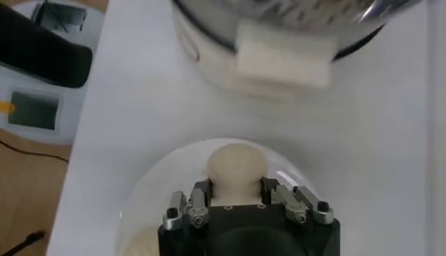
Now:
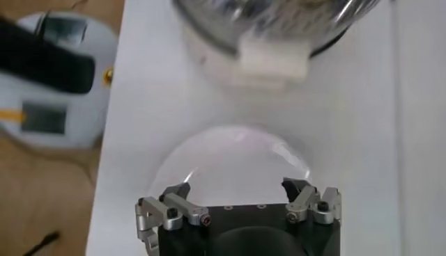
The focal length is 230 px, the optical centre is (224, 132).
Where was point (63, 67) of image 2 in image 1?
[56, 58]
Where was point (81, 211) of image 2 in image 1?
hidden
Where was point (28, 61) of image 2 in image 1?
[15, 48]
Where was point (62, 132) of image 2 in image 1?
[52, 127]
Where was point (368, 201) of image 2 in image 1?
[387, 236]
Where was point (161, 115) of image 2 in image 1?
[146, 118]
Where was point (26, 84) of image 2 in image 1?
[17, 73]
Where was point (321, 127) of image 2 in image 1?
[335, 144]
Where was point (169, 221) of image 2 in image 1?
on the gripper
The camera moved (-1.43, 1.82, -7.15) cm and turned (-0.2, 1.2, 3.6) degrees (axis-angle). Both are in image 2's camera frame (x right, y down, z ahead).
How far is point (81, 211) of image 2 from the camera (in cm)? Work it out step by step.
Match in image 1: hidden, so can't triangulate
Estimated depth ≈ 103.0 cm
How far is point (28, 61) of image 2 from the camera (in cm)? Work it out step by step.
Match in image 1: (15, 48)
Lens distortion: small
Corrected for the turn = (15, 48) rotated by (0.2, -1.2, -3.6) degrees = (1, 59)
Parallax in x = 1 - 28 = -27 px
Pixels from centre = 1 - 224 = -223 px
Depth = (focal length * move right - pixels from centre * move ahead) / parallax = (230 * (-1.43) - (-223) * (-7.15)) / (-27) = (-328.9 - 1594.45) / (-27) = -1923.35 / (-27) = 71.2 cm
